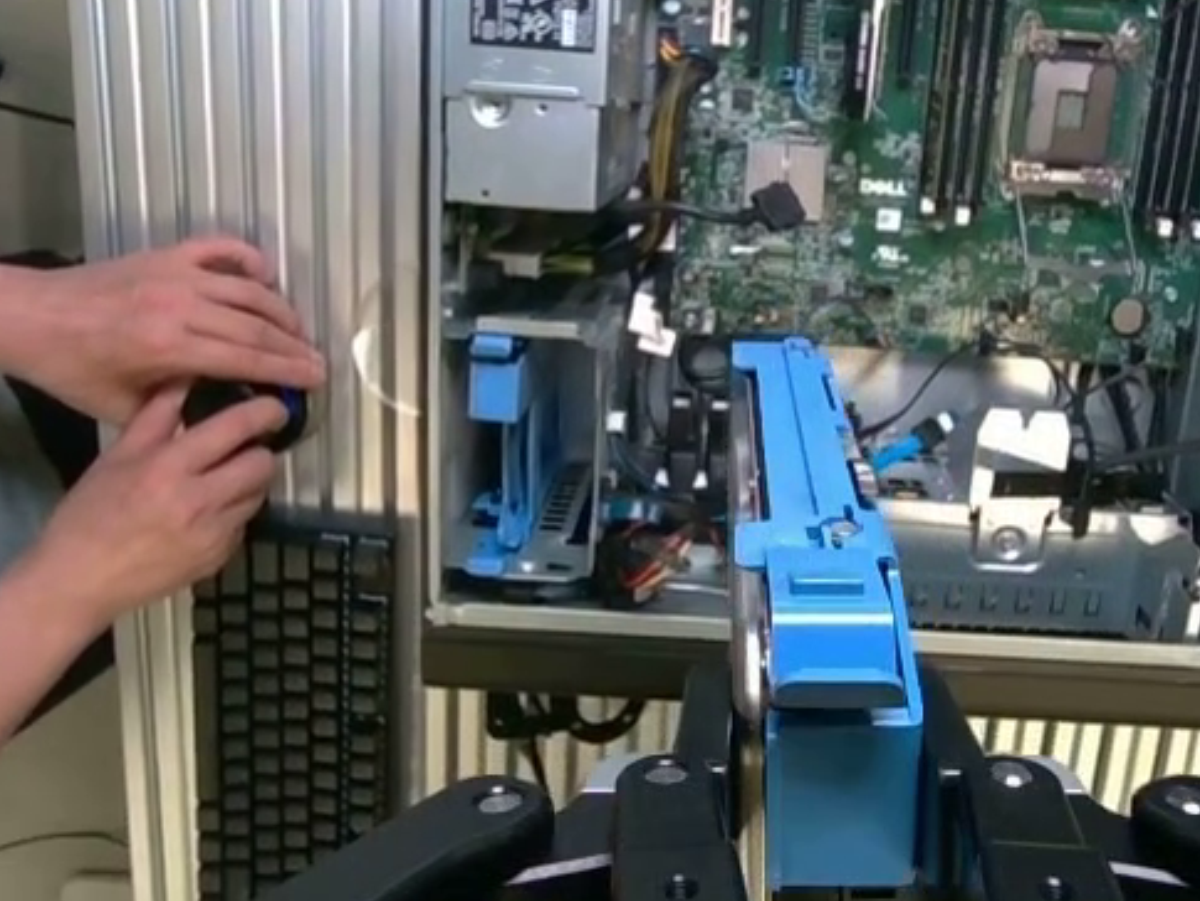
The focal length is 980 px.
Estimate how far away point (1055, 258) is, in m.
0.57
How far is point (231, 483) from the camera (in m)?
0.54
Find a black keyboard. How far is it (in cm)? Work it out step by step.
Location: (295, 617)
Opposite edges: (196, 717), (389, 717)
Size in pixels = 389 - 196 = 193 px
Real size ≈ 12.2 cm
Distance = focal length * real size / size in pixels = 980 * 12.2 / 193 = 61.9 cm
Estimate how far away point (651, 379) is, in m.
0.59
